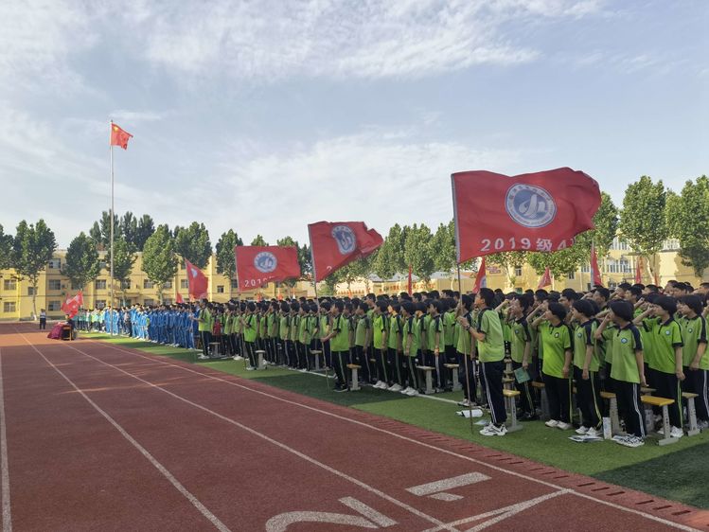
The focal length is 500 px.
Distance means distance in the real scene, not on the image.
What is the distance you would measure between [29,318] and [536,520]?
8747 cm

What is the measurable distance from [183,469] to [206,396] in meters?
5.67

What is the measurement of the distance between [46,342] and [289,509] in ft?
112

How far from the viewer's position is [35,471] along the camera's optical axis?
23.1 feet

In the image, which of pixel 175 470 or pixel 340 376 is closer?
pixel 175 470

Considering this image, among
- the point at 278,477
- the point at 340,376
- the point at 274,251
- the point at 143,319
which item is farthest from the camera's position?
the point at 143,319

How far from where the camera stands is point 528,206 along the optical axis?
908cm

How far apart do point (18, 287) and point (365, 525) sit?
89884mm

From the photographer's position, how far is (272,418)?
981 cm

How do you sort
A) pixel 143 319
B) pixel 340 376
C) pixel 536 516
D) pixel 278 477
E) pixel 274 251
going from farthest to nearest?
1. pixel 143 319
2. pixel 274 251
3. pixel 340 376
4. pixel 278 477
5. pixel 536 516

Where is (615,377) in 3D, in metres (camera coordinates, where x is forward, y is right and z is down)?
(7.42, 3.85, 1.64)

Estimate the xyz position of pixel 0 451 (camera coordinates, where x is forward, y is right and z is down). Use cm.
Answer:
(816, -574, 300)

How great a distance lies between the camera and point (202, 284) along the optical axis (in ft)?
75.8

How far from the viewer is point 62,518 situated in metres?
5.47

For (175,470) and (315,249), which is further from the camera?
(315,249)

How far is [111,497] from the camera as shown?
603 cm

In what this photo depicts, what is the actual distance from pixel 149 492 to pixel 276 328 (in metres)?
11.6

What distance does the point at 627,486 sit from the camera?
5.84m

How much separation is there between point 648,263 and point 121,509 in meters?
53.4

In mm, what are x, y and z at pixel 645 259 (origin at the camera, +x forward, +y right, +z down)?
(51190, 29578, -618)

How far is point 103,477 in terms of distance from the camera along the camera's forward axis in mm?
6729

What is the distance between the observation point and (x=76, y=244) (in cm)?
7767

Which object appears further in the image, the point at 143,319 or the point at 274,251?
the point at 143,319
